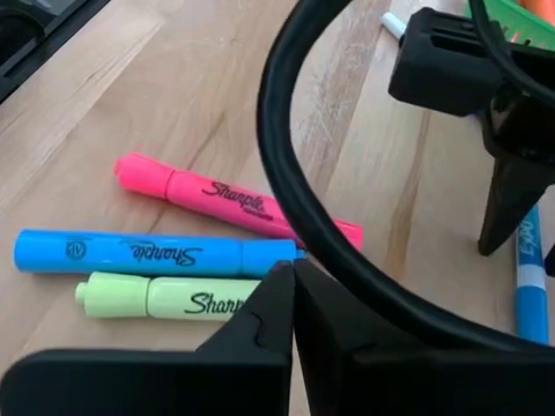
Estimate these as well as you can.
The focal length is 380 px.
- In this picture, how far from the camera is the point at (513, 45)?
[A] 26.7 inches [B] 9.4 inches [C] 5.6 inches [D] 15.9 inches
- [C]
- In this picture, how far from the camera is the point at (198, 312)?
[A] 0.9 inches [B] 1.6 inches [C] 3.1 inches [D] 5.9 inches
- [D]
- In this picture, how far from the camera is the point at (330, 154)?
[A] 40.4 inches [B] 88.5 inches [C] 8.4 inches [D] 18.4 inches
- [C]
